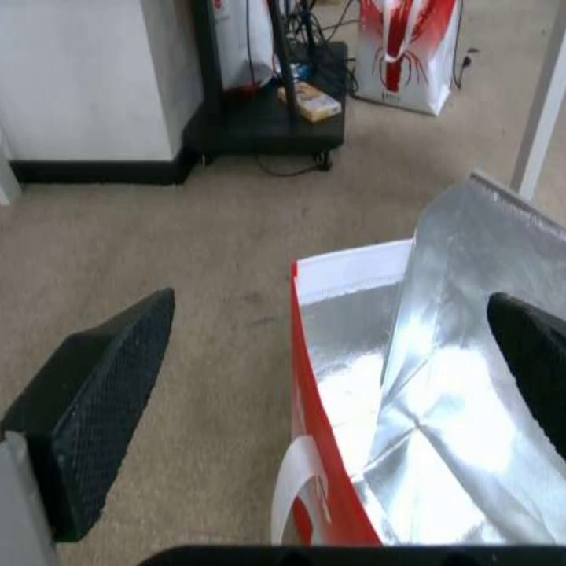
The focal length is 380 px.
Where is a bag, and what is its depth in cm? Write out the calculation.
Pixel: (406, 36)
Endpoints: (357, 50), (454, 58)
Size in pixels = sqrt((454 - 357)**2 + (58 - 50)**2) = 97 px
Actual size ~ 29.4 cm
Distance from the camera = focal length * actual size / size in pixels = 380 * 29.4 / 97 = 115.2 cm
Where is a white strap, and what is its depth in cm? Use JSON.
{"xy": [302, 462], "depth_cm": 20.7}
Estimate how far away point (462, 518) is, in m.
0.42
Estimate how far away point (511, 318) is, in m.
0.11
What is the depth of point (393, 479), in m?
0.45
